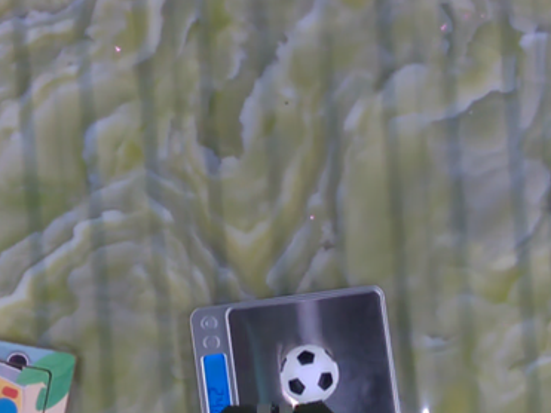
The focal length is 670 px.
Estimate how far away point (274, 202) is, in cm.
44.3
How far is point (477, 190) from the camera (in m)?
0.44
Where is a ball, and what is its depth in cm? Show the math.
Position in the image: (309, 366)
Edges: (279, 374), (337, 374)
Size in the image = 337 − 279 = 58 px
Physical size ≈ 3.7 cm
Distance from the camera = focal length × physical size ÷ size in the image = 670 × 3.7 ÷ 58 = 42.7 cm
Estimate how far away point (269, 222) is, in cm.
44.3
